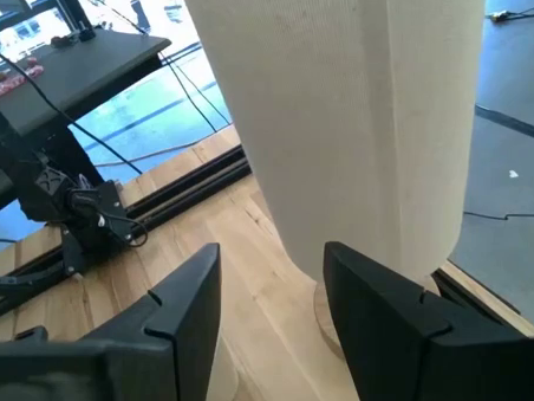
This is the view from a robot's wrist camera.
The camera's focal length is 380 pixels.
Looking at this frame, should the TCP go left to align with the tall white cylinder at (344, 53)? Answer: no
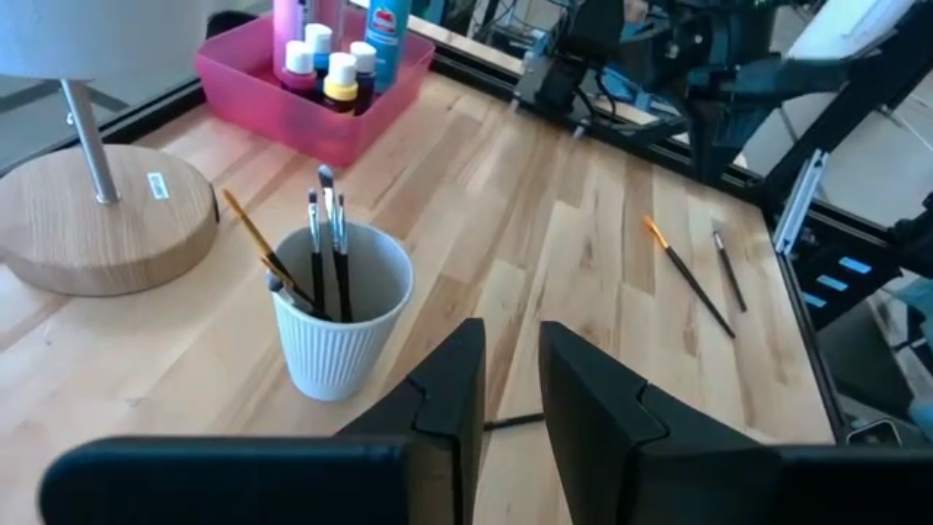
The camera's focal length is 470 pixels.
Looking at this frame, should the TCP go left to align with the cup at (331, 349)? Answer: yes
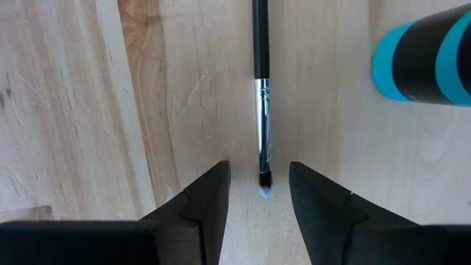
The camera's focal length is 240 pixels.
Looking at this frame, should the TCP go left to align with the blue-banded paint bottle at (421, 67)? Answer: no
